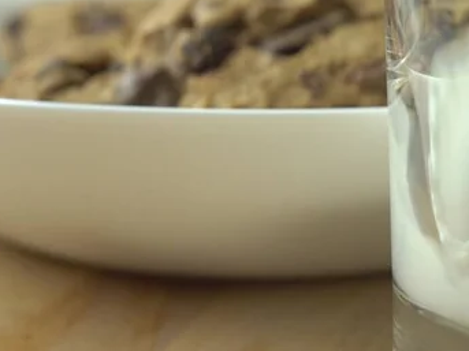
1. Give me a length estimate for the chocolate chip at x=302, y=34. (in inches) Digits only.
0.9
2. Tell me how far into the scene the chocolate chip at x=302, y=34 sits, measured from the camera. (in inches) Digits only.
14.5
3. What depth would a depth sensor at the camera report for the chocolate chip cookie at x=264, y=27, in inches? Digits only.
14.6
